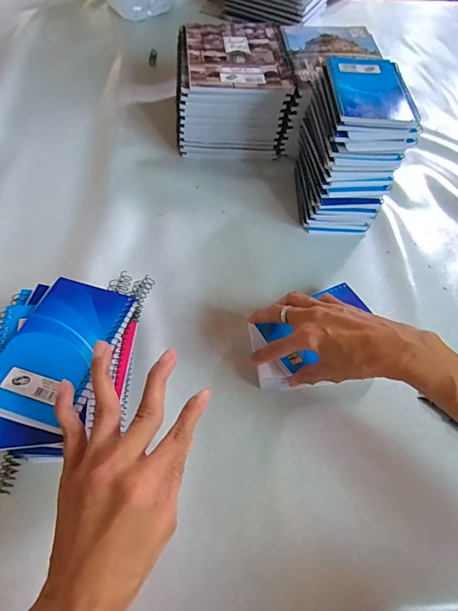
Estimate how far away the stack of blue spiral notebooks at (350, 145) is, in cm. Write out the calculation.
Opposite edges: (358, 57), (358, 233)
True size ≈ 23.3 cm
Apparent size = 233 − 57 = 176 px
Focal length ≈ 400 px
Distance = focal length × true size / apparent size = 400 × 23.3 / 176 = 53.0 cm
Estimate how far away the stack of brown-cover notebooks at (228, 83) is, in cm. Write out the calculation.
Opposite edges: (233, 22), (233, 158)
True size ≈ 22.1 cm
Apparent size = 158 − 22 = 136 px
Distance = focal length × true size / apparent size = 400 × 22.1 / 136 = 65.0 cm
